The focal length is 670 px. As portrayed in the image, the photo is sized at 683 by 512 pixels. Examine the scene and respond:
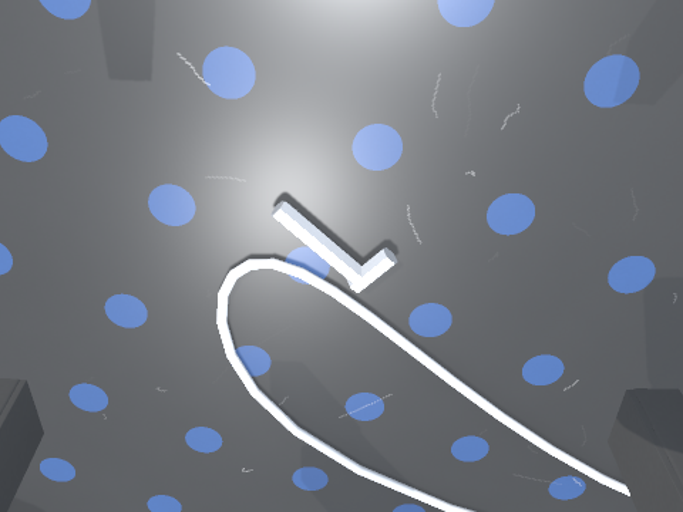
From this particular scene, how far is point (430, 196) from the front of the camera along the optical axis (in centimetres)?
18.1

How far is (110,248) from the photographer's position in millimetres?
193

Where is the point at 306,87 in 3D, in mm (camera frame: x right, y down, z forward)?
(-9, -42, 166)

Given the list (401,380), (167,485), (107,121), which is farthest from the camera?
(167,485)

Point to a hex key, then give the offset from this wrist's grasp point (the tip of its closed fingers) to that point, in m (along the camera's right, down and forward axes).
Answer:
[333,251], offset (0.000, -0.030, 0.065)

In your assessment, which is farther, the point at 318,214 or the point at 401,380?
the point at 401,380

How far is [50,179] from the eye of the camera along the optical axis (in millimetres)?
181

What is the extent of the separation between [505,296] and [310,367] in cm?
6.6

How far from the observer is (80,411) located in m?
0.229

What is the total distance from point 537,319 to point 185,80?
12.2 centimetres

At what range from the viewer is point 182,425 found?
0.760 ft

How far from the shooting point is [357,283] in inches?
7.51

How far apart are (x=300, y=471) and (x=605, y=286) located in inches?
4.91

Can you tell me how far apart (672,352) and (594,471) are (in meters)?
0.055

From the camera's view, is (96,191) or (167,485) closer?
(96,191)

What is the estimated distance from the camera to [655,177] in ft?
0.579

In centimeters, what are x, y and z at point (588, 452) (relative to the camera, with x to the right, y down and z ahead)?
(8.6, 6.9, 23.3)

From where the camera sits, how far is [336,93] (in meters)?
0.166
